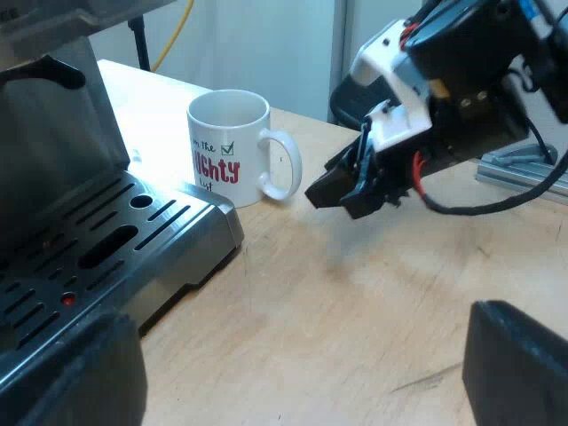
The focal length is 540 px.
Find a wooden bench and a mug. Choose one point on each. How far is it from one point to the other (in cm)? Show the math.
Wooden bench: at (355, 311), depth: about 44.3 cm
Mug: at (226, 146), depth: about 50.4 cm
Difference across the image: about 18.4 cm
Depth difference = 50.4 - 44.3 = 6.1 cm
Distance = sqrt(difference across the image^2 + depth difference^2) = sqrt(18.4^2 + 6.1^2) = 19.4 cm
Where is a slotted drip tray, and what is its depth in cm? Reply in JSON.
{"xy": [133, 231], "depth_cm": 43.9}
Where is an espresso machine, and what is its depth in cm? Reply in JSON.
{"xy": [53, 133], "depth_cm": 43.2}
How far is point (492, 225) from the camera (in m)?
0.53
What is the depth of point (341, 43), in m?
1.31
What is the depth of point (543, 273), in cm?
48.0
